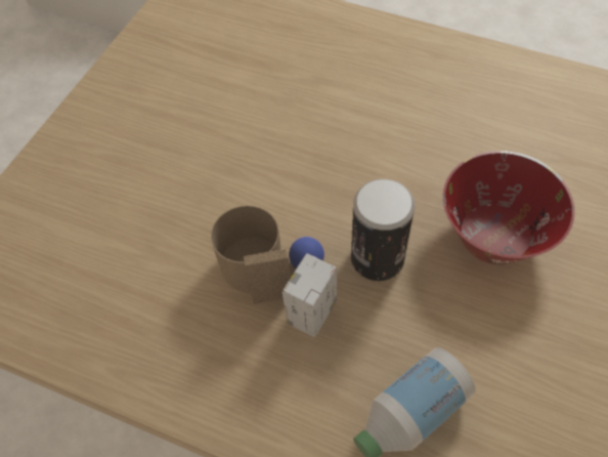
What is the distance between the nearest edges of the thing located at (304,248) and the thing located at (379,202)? About 0.03 metres
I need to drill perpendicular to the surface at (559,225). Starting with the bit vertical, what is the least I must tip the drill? About 66 degrees
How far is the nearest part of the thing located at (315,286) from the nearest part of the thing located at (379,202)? About 0.04 metres
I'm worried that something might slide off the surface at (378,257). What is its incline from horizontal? About 90 degrees
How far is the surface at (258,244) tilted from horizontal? About 0 degrees
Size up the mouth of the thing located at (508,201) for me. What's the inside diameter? About 0.15 metres
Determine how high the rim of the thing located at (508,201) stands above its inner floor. About 0.07 metres
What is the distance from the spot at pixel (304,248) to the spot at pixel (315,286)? About 0.08 metres
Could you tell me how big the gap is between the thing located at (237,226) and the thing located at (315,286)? About 0.04 metres
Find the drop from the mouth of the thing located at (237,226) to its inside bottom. About 0.07 metres
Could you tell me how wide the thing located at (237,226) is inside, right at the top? About 0.07 metres
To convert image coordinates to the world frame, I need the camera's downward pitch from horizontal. About 57 degrees
